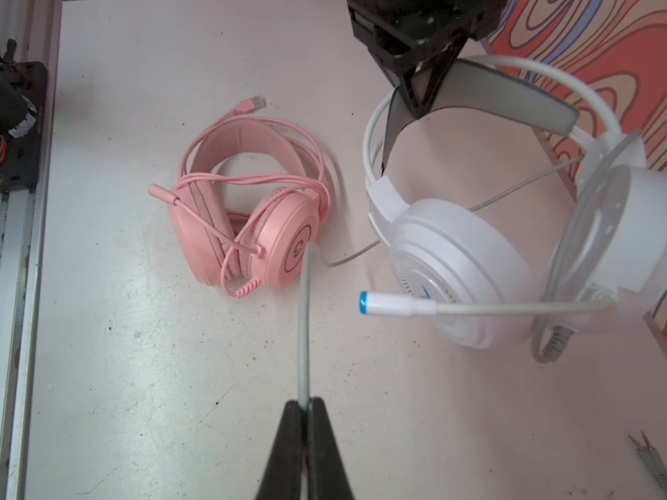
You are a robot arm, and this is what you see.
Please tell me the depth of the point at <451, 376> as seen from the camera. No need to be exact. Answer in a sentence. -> In camera coordinates, the point at <451, 376> has a depth of 34 cm.
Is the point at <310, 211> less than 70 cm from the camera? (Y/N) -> Y
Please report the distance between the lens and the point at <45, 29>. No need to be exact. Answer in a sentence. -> Relative to the camera, the point at <45, 29> sits at a depth of 42 cm.
